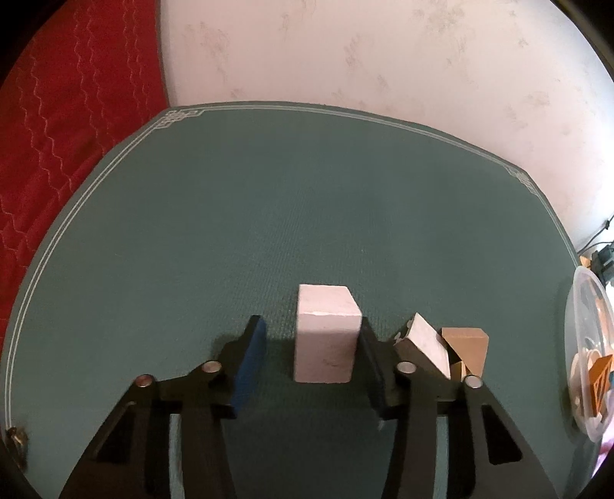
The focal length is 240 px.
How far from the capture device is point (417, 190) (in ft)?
0.70

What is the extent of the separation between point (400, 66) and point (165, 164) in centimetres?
38.5

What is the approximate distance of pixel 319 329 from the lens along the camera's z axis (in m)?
0.10

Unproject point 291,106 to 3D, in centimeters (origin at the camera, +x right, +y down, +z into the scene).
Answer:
(-2.4, -24.1, 31.5)

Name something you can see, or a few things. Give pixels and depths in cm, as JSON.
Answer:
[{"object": "pale pink rectangular block", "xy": [326, 338], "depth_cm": 10.5}, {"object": "dark green table mat", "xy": [268, 214], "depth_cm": 17.8}]

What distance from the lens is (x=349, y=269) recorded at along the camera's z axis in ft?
0.50

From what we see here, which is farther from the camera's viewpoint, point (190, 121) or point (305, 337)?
point (190, 121)

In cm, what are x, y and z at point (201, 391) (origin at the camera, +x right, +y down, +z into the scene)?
(-3.4, 4.2, 6.2)

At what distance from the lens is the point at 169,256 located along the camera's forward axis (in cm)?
15.0

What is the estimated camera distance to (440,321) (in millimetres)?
134

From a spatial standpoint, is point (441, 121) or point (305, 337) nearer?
point (305, 337)

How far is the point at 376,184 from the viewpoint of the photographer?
0.690ft

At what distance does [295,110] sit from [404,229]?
256 mm

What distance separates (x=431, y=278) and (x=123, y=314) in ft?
0.71

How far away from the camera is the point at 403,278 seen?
0.501 feet

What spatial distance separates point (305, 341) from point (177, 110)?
17.45 inches

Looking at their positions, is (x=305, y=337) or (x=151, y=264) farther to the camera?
(x=151, y=264)

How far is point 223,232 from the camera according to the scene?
16.5cm
